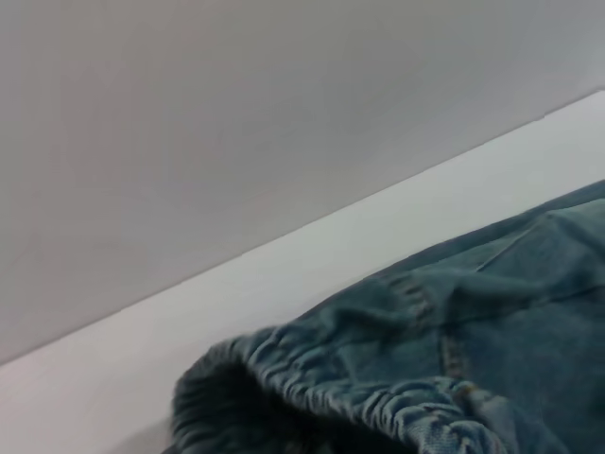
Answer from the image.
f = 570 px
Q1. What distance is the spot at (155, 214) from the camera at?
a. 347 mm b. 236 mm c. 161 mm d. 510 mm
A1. a. 347 mm

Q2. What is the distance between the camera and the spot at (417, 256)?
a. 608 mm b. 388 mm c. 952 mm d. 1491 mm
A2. b. 388 mm

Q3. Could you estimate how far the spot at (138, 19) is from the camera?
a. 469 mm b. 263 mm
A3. b. 263 mm

